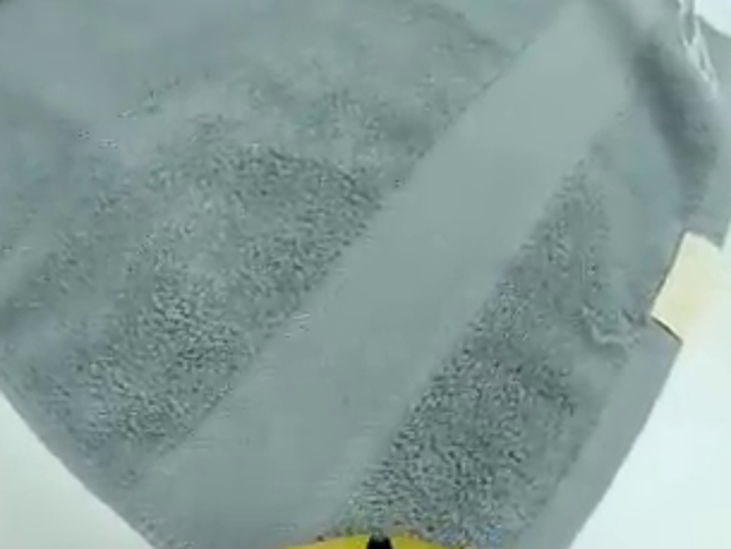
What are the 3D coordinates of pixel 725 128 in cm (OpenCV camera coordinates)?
(15.2, -6.5, 17.0)

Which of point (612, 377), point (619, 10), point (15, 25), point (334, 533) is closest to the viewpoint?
point (334, 533)

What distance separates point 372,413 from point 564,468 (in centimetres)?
5.4

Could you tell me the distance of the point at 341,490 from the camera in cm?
11.6

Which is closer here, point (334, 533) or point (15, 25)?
point (334, 533)

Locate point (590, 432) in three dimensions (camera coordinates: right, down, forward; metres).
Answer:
(0.063, 0.043, 0.126)

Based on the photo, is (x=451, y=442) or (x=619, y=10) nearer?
(x=451, y=442)

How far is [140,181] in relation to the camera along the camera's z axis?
0.136 metres

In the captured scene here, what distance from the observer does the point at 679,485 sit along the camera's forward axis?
125 millimetres

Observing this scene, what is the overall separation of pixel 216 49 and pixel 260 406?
0.385 feet

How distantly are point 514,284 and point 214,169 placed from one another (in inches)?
3.58

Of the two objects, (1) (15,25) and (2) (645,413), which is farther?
(1) (15,25)

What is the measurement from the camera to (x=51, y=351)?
11.8cm

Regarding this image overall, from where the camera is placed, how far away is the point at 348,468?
118 millimetres

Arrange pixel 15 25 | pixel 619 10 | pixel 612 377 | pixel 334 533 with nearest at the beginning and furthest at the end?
pixel 334 533 → pixel 612 377 → pixel 15 25 → pixel 619 10

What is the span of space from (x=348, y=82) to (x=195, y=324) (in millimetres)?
90

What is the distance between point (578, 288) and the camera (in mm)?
140

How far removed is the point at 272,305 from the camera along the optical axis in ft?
0.427

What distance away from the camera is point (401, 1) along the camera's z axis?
0.173m

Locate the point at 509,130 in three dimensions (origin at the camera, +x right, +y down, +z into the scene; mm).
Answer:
(47, -47, 157)

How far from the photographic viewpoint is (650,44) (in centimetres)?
18.0

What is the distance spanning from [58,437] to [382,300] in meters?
0.096

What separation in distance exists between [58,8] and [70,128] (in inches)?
2.88
